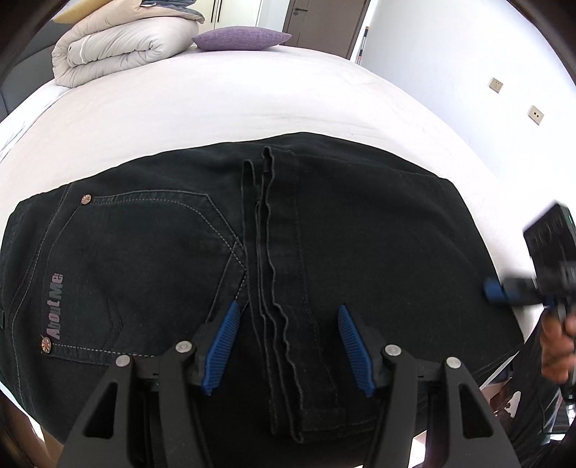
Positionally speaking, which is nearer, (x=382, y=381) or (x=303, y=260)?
(x=382, y=381)

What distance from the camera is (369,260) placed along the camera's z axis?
0.143 meters

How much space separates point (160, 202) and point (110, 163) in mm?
116

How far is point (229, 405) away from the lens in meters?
0.088

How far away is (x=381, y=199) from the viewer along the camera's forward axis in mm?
169

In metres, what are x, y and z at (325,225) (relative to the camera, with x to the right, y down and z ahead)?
(0.025, -0.016, 0.149)

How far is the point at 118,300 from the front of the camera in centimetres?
10.1

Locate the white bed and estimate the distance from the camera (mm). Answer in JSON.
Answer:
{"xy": [216, 97], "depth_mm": 285}

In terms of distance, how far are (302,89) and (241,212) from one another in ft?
1.216

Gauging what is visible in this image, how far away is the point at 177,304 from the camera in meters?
0.111

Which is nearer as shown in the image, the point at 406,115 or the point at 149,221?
the point at 149,221

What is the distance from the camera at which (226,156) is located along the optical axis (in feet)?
0.546

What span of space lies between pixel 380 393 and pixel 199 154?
0.648 feet

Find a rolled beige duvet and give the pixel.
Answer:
(122, 47)

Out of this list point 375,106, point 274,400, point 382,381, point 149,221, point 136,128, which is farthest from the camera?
point 375,106

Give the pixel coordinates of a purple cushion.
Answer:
(241,37)

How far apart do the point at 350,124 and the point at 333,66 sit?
23.09 inches

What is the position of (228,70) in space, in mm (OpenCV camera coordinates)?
(-150, -438, 401)

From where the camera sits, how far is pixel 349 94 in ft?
1.308

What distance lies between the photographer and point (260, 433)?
81 mm
